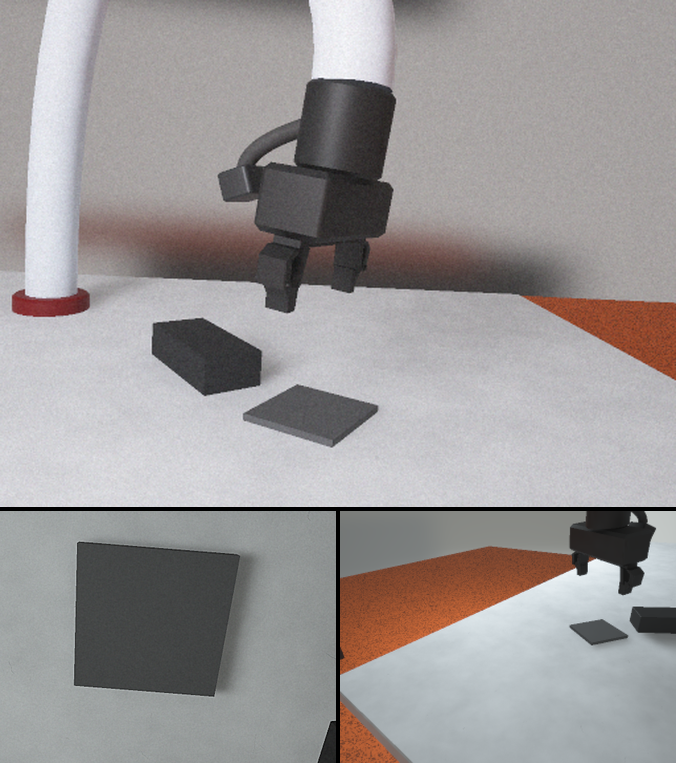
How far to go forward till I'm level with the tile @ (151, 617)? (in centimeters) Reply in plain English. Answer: Around 9.2 centimetres forward.
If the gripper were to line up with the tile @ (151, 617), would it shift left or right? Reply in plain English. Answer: Should be right.
